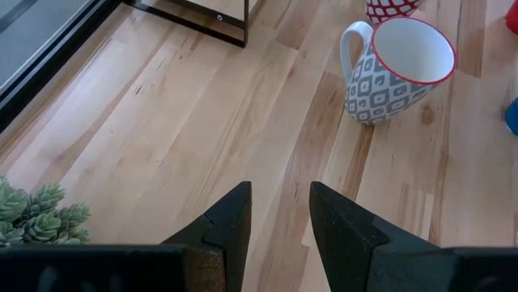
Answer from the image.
(1) Sweeping sideways from the photo's centre, which direction gets you to the handle before you hit the edge, left or right?
Solution: Right
(2) If a printed copy of the photo were rotated by 180 degrees once, where would the red-rimmed mug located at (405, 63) be, right or left?
Solution: Left
(3) Which word, right or left, makes 'the red-rimmed mug is not to the ___ of the gripper' true from the camera's view?
Solution: Left
(4) If the camera panned right, would the handle's distance from the centre of the view grow?
Solution: No
